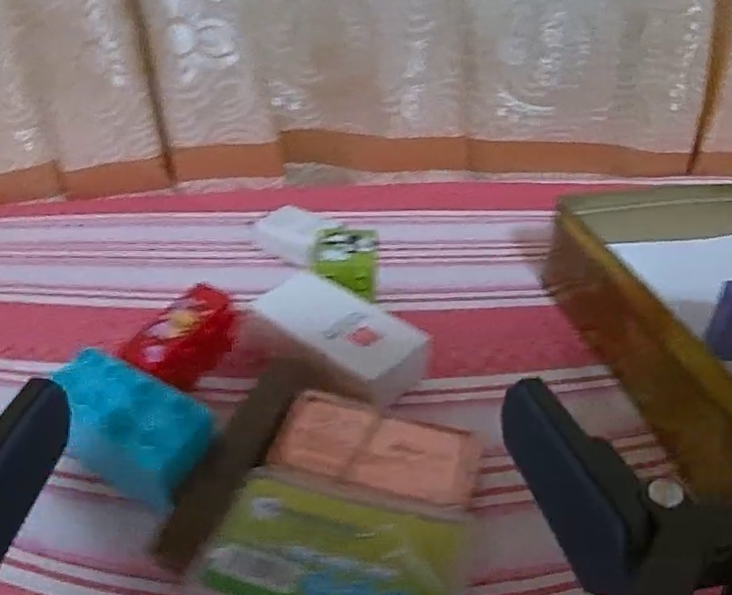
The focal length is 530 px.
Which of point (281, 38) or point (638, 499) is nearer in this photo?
point (638, 499)

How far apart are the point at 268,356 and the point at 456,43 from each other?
0.275m

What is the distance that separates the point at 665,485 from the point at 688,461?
0.477ft

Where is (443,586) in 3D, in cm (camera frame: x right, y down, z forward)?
(2.5, 8.3, 13.3)

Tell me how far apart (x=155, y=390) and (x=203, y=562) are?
6.5 centimetres

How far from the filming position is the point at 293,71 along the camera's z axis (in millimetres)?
377

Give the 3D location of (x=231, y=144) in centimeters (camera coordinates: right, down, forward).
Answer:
(-10.2, -11.7, 37.8)

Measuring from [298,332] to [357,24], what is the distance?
0.815 feet

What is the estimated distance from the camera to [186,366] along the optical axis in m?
0.211

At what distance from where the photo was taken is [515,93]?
399 millimetres

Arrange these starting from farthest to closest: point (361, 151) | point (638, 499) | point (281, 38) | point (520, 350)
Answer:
point (361, 151)
point (281, 38)
point (520, 350)
point (638, 499)

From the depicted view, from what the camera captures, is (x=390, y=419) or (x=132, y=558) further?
(x=390, y=419)

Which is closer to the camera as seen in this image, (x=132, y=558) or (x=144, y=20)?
(x=132, y=558)

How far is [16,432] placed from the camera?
0.076 metres

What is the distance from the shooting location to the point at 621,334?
23.1 centimetres

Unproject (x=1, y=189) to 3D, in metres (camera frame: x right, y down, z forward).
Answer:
(-0.316, -0.088, 0.366)

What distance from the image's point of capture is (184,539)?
142mm

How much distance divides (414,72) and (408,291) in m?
0.178

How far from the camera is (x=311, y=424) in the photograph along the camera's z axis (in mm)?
194

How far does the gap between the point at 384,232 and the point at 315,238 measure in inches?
2.73

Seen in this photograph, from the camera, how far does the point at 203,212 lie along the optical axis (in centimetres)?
37.1

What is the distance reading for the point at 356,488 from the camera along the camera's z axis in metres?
0.171

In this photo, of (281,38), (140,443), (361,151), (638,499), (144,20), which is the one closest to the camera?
(638,499)
